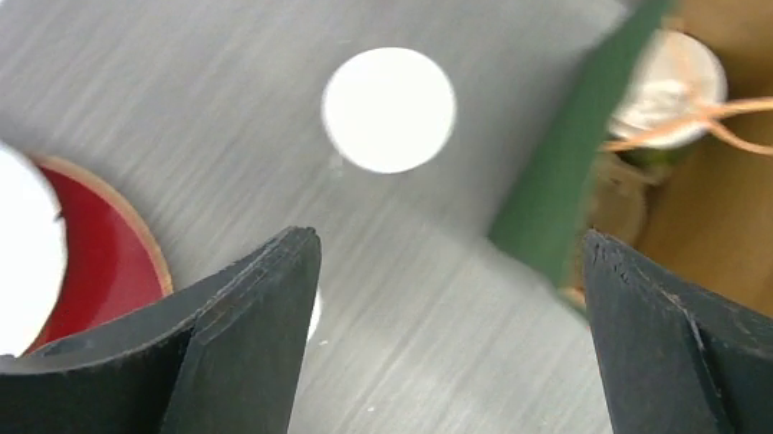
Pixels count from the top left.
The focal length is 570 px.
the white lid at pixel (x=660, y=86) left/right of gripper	right
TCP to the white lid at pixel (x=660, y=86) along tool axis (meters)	0.217
